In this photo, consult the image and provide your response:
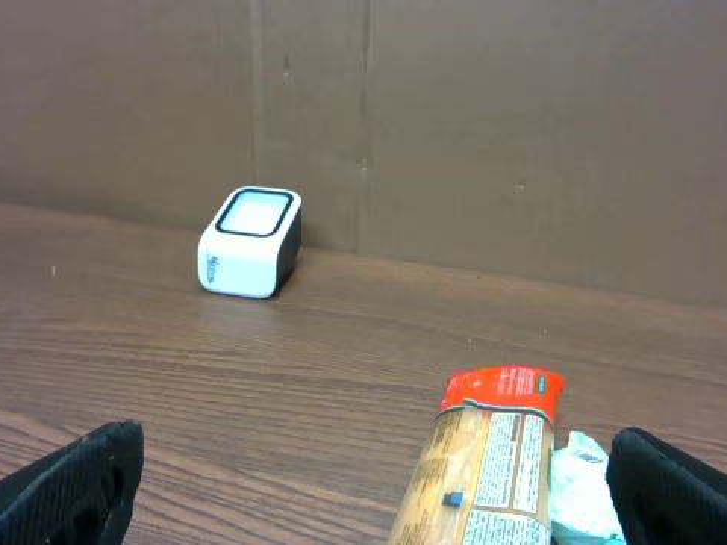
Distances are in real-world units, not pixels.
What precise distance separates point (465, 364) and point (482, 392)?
0.107 metres

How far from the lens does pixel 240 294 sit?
543 mm

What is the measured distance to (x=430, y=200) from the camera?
619 millimetres

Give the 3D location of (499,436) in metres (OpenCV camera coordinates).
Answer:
(0.083, 0.100, 0.298)

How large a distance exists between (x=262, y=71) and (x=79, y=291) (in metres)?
0.336

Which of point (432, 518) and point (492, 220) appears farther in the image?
point (492, 220)

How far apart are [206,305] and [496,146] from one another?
37.3 centimetres

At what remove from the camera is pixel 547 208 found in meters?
0.583

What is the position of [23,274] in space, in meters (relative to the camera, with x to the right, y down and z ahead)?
(-0.390, 0.003, 0.570)

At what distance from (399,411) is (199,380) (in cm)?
16.6

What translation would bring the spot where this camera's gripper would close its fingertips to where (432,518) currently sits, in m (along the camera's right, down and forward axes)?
(0.034, 0.095, 0.161)

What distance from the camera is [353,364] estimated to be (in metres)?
0.439

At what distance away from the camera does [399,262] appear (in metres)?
0.652

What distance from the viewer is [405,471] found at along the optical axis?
0.330 metres

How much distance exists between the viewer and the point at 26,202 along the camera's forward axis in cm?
81.5

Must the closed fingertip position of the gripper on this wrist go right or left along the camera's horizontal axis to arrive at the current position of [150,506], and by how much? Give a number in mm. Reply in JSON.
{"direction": "left", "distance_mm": 130}

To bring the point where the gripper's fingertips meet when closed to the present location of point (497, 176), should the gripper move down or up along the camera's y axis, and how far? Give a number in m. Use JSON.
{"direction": "up", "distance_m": 0.150}

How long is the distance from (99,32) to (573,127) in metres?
0.621

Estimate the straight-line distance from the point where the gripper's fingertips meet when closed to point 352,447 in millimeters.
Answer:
269

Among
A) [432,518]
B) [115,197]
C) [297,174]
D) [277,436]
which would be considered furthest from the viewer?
[115,197]

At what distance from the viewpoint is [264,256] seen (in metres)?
0.521

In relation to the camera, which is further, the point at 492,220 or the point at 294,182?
the point at 294,182

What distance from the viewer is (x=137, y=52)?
0.654m

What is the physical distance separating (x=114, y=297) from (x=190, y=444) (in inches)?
10.00

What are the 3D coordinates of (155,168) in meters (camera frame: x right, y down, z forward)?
(-0.301, -0.150, 0.716)

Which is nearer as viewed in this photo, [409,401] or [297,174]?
[409,401]

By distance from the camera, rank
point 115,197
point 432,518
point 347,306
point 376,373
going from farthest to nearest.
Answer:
point 115,197 > point 347,306 > point 376,373 > point 432,518
